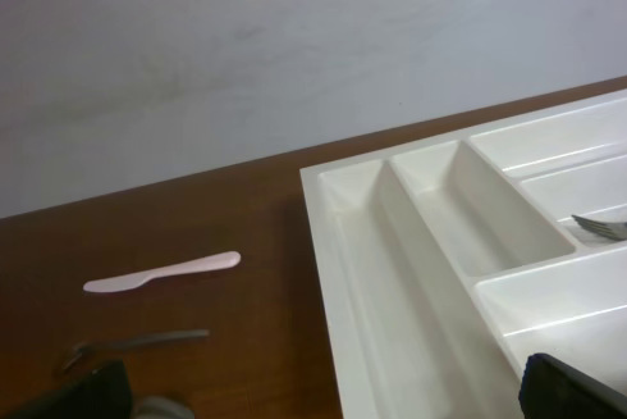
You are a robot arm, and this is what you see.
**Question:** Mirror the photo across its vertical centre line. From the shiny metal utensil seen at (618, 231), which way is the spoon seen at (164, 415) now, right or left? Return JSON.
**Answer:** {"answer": "right"}

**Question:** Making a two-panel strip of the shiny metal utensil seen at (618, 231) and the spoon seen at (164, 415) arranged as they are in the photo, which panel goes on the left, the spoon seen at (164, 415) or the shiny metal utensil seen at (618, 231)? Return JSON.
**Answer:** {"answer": "the spoon"}

